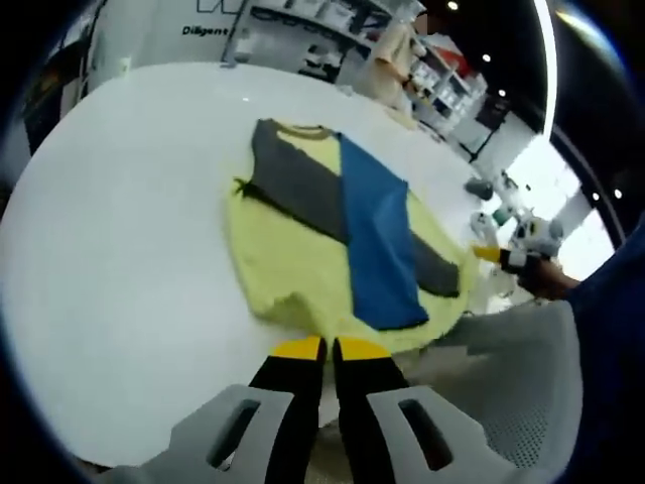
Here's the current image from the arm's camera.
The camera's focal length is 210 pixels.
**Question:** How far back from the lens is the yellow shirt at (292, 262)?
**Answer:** I'd estimate 19.9 cm.

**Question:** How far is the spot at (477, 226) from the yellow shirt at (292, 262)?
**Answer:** Somewhere around 52.6 cm.

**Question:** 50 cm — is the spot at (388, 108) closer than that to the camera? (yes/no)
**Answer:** no

